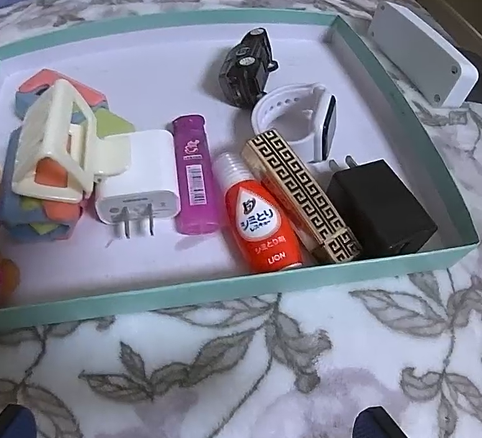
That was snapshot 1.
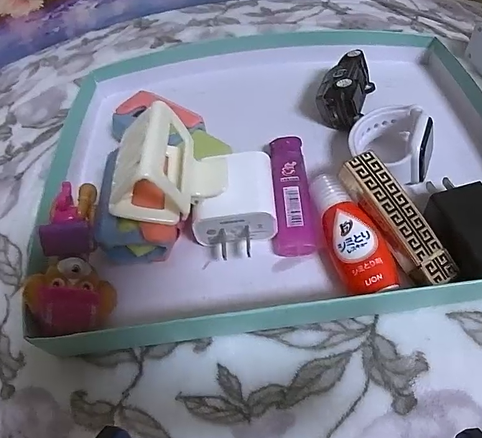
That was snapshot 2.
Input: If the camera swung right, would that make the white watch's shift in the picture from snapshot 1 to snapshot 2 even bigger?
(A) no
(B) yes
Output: A
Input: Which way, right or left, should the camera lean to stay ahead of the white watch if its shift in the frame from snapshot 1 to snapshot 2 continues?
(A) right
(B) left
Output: A
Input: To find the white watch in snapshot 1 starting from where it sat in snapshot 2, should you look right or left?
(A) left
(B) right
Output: A
